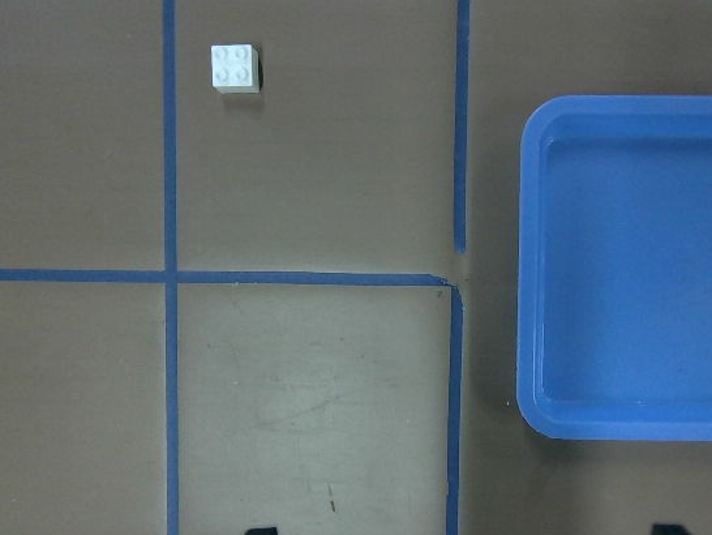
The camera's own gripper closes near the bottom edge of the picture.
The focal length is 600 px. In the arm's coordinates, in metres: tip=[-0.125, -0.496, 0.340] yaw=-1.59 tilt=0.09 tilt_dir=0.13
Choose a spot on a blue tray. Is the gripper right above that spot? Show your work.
Blue tray: at (676, 247)
Going straight down, the gripper lands at: (444, 372)
Offset right in the picture ≈ 0.190 m
Offset up in the picture ≈ 0.101 m
Picture right, in the arm's axes = (cos(yaw), sin(yaw)) = (cos(-1.59), sin(-1.59)) = (-0.019, -1.000)
Picture up, in the arm's axes = (-sin(yaw), cos(yaw)) = (1.000, -0.019)
Move = offset right × picture right + offset up × picture up = 0.190 × (-0.019, -1.000) + 0.101 × (1.000, -0.019) = (0.097, -0.192) m
New position = tip + move = (-0.125, -0.496) + (0.097, -0.192) = (-0.028, -0.688) m
Distance to move = √(0.097² + (-0.192)²) = 0.215 m
Lined up (within 0.02 m)? 0.215 ≥ 0.02, so no
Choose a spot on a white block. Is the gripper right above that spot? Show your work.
White block: at (232, 61)
Going straight down, the gripper lands at: (444, 372)
Offset right in the picture ≈ -0.165 m
Offset up in the picture ≈ 0.253 m
Picture right, in the arm's axes = (cos(yaw), sin(yaw)) = (cos(-1.59), sin(-1.59)) = (-0.019, -1.000)
Picture up, in the arm's axes = (-sin(yaw), cos(yaw)) = (1.000, -0.019)
Move = offset right × picture right + offset up × picture up = -0.165 × (-0.019, -1.000) + 0.253 × (1.000, -0.019) = (0.256, 0.160) m
New position = tip + move = (-0.125, -0.496) + (0.256, 0.160) = (0.131, -0.336) m
Distance to move = √(0.256² + 0.160²) = 0.302 m
Lined up (within 0.02 m)? 0.302 ≥ 0.02, so no
